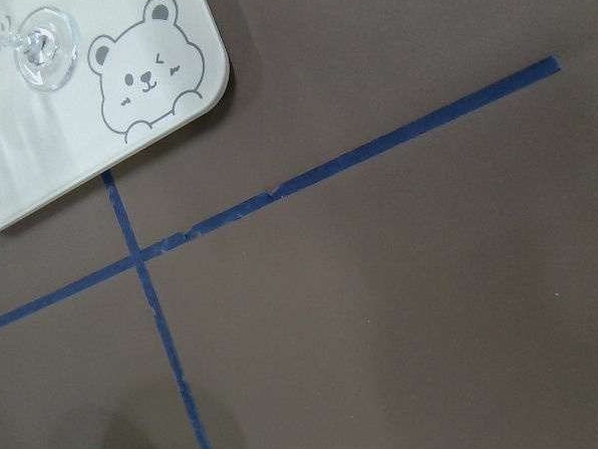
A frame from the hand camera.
What depth does the camera see the surface at (508, 269) at? (Unit: cm)
Answer: Approximately 28.1 cm.
Depth to the surface at (121, 58), please. (Unit: cm)
Answer: Approximately 36.9 cm.
depth check: the surface at (419, 175) vs the surface at (54, 121), which is farther
Answer: The surface at (54, 121).
Please tell me the depth of the surface at (259, 356) as seen from the camera. (Unit: cm)
Answer: Approximately 34.4 cm.
Estimate the camera's range to the surface at (557, 244). (Unit: cm)
Answer: Approximately 27.1 cm.
If I drew a straight line from the surface at (387, 141) to the surface at (508, 269), how long would it be? (Unit: cm)
Answer: Approximately 10.9 cm.
How far away does the surface at (387, 141) sit from the point where this was shot? (Unit: cm)
Answer: Approximately 30.2 cm.
